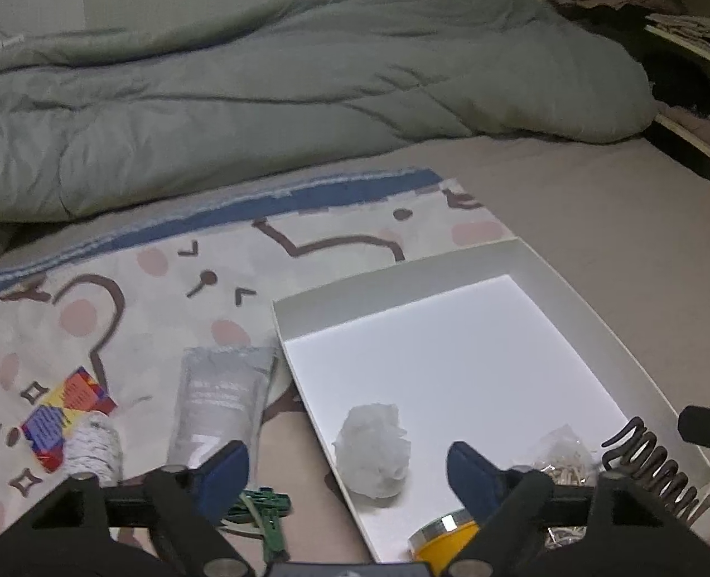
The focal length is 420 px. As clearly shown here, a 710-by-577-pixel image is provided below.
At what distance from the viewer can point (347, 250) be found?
47.1cm

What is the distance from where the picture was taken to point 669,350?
15.91 inches

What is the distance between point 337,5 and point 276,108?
18.27 inches

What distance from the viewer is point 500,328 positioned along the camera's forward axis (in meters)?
0.396

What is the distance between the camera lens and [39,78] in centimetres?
53.3

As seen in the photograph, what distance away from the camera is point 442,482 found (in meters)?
0.279

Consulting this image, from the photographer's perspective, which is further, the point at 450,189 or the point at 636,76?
the point at 636,76

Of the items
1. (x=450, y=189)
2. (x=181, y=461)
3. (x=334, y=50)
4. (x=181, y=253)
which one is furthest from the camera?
(x=334, y=50)

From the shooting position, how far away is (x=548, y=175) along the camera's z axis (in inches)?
27.77

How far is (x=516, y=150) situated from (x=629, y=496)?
816 mm

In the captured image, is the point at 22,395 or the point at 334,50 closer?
the point at 22,395

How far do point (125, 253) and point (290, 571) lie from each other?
45.5 centimetres

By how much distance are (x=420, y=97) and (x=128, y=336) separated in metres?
0.617

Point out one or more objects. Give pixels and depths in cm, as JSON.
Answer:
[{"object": "white tray", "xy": [594, 325], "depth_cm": 35.0}, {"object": "crumpled white tissue", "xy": [374, 458], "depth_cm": 25.8}, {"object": "grey-green duvet", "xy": [237, 113], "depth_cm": 60.1}, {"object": "colourful packet", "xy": [67, 414], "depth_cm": 29.0}, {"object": "white yarn roll", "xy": [92, 447], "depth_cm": 24.9}, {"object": "cartoon-print blanket", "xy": [126, 291], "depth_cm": 39.7}]

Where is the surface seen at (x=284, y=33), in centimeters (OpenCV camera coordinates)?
(-14.7, -56.6, 78.0)

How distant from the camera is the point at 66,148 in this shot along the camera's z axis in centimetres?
50.6

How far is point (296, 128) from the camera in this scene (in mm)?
629

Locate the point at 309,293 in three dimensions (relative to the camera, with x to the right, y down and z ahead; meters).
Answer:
(-0.039, 0.004, 0.360)
